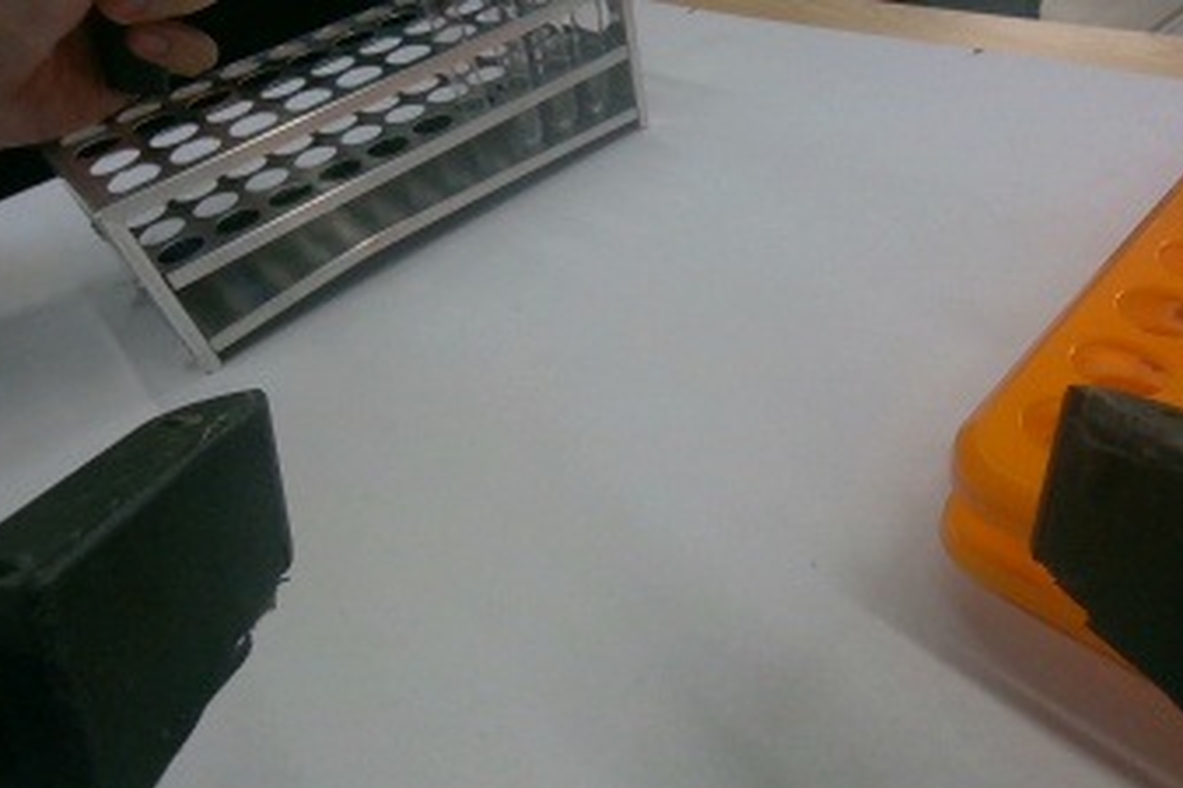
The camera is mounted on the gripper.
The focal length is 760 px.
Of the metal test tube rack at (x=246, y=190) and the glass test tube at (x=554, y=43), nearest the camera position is the metal test tube rack.
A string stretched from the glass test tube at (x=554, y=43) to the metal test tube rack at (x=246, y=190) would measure 154 millimeters.
